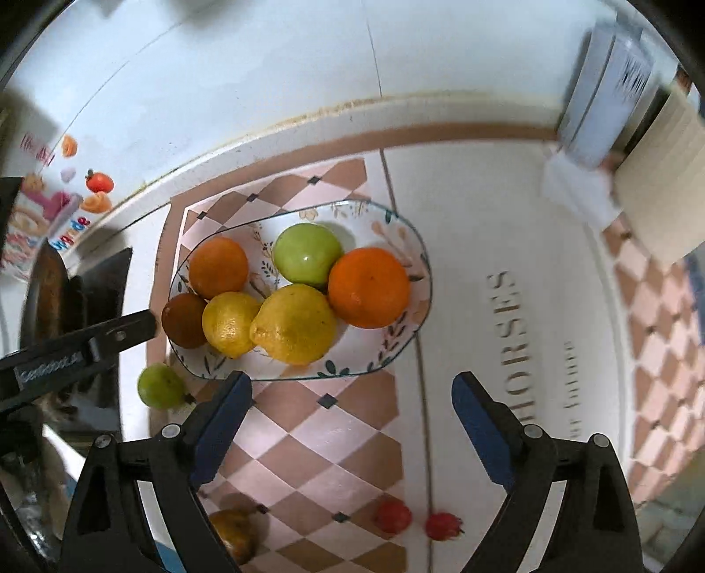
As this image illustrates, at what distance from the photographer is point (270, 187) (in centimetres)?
30.1

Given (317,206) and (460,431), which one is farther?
(317,206)

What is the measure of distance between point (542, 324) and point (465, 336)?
3.06 inches

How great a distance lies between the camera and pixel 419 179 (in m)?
0.263

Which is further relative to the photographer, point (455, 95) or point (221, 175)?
point (221, 175)

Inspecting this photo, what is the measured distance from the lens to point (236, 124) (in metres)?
0.261

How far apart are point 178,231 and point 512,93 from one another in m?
0.485

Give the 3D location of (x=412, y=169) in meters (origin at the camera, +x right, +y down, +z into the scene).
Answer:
(0.068, -0.143, 0.268)

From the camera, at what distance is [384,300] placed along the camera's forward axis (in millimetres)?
187

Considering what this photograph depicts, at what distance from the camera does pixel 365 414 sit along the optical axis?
21.5 centimetres

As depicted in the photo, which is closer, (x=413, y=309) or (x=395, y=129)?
(x=413, y=309)

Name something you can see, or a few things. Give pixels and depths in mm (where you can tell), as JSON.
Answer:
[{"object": "green apple", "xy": [307, 254], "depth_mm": 205}, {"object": "oval floral plate", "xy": [397, 348], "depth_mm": 198}, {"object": "dark pan", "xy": [46, 291]}, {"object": "box", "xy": [604, 93]}, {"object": "yellowish fruit", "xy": [234, 533]}, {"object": "brown fruit", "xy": [183, 321], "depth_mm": 212}]

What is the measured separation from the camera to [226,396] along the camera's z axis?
8.8 centimetres

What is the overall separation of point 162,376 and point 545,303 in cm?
38.3

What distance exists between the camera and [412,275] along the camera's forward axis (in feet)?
0.715

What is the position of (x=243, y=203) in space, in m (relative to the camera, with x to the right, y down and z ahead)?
(-0.132, -0.119, 0.303)

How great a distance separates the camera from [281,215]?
0.823 feet

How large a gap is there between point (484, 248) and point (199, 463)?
259 millimetres
